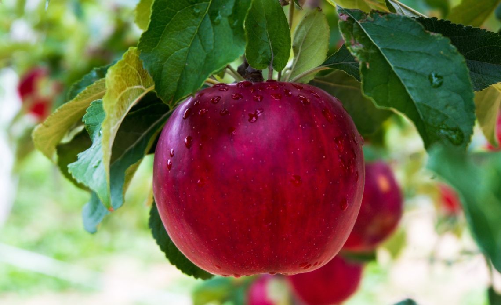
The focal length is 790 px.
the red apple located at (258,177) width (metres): 0.08
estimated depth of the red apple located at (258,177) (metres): 0.30
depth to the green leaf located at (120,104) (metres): 0.29
